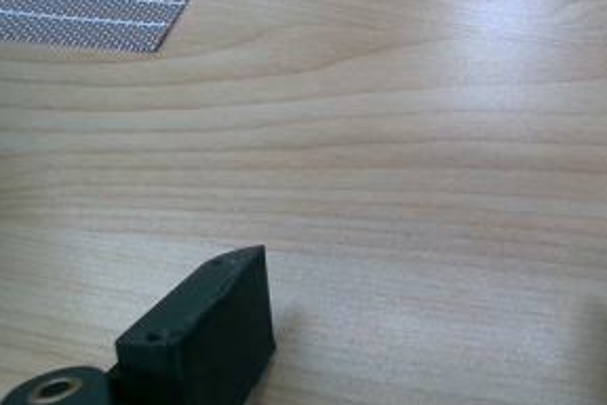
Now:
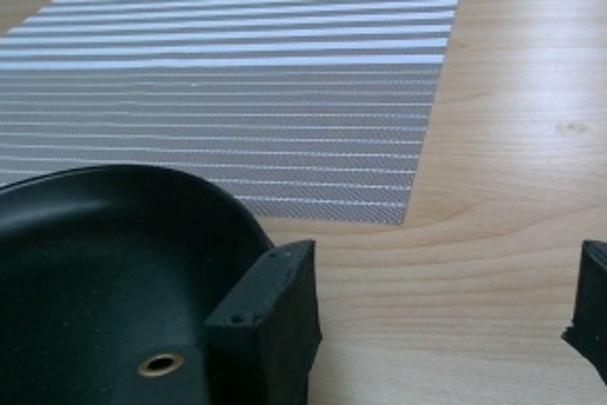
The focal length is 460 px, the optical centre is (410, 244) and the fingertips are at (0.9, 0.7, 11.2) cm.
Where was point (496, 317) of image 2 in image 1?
[261, 186]
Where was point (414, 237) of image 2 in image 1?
[169, 70]
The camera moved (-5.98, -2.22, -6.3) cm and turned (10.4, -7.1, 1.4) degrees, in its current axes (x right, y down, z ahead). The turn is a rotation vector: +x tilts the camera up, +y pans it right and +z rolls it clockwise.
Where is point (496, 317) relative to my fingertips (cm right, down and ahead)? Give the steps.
Match in image 1: (261, 186)
Lens distortion: small
Without the rotation = (261, 186) rotated by (-10.4, 7.1, -1.4) degrees = (322, 273)
Parallax in x = 322 - 496 = -174 px
Pixels from centre = 322 - 410 = -88 px
Depth = (focal length * move right - pixels from centre * move ahead) / parallax = (460 * (-5.98) - (-88) * (-6.3)) / (-174) = (-2750.8 - 554.4) / (-174) = -3305.2 / (-174) = 19.0 cm
Right of the camera = (x - centre x) * depth / focal length = (496 - 410) * 19.0 / 460 = 3.6 cm
Down from the camera = (y - centre y) * depth / focal length = (317 - 244) * 19.0 / 460 = 3.0 cm
From the fingertips = (right, down, depth) - fingertips = (3.6, 3.0, 19.0) - (0.9, 0.7, 11.2) = (2.7, 2.3, 7.8) cm
Is that point where the fingertips would close? no
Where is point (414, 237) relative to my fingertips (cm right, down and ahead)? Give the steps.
Match in image 1: (169, 70)
Lens distortion: small
Without the rotation = (169, 70) rotated by (-10.4, 7.1, -1.4) degrees = (244, 171)
Parallax in x = 244 - 414 = -170 px
Pixels from centre = 244 - 410 = -166 px
Depth = (focal length * move right - pixels from centre * move ahead) / parallax = (460 * (-5.98) - (-166) * (-6.3)) / (-170) = (-2750.8 - 1045.8) / (-170) = -3796.6 / (-170) = 22.3 cm
Right of the camera = (x - centre x) * depth / focal length = (414 - 410) * 22.3 / 460 = 0.2 cm
Down from the camera = (y - centre y) * depth / focal length = (237 - 244) * 22.3 / 460 = -0.3 cm
From the fingertips = (right, down, depth) - fingertips = (0.2, -0.3, 22.3) - (0.9, 0.7, 11.2) = (-0.7, -1.0, 11.1) cm
Is that point where the fingertips would close? no
